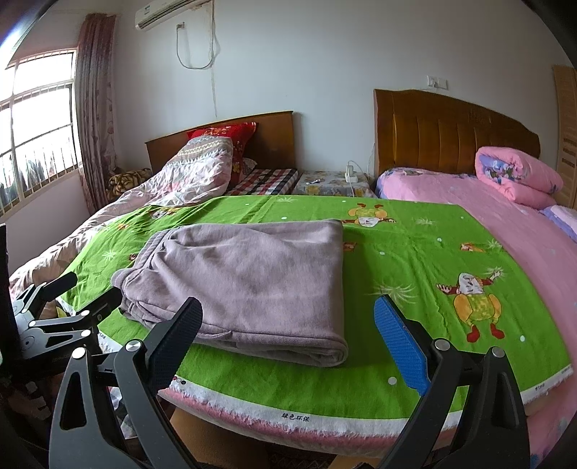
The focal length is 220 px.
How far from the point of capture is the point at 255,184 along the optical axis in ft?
4.675

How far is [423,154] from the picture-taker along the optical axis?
1.293m

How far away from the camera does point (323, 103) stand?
1411 millimetres

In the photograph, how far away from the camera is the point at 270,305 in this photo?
0.742 feet

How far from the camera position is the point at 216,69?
1.374 metres

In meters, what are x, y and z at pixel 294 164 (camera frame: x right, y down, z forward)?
(0.027, -0.583, 1.682)

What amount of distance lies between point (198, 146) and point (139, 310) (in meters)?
1.437

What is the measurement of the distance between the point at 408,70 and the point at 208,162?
160.7 cm

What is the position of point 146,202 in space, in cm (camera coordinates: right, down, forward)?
(-96.6, -24.1, 125.1)

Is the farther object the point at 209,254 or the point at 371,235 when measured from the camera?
the point at 371,235

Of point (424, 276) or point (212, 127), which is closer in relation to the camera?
point (424, 276)

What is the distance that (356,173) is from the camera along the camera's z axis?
152.7 centimetres

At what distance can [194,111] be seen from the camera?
158.9cm

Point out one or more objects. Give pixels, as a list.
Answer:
- window [36, 126]
- pink quilt [517, 167]

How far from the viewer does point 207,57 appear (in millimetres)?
1312

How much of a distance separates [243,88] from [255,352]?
6.009 ft

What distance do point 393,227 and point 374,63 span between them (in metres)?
1.500

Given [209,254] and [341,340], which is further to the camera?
[209,254]
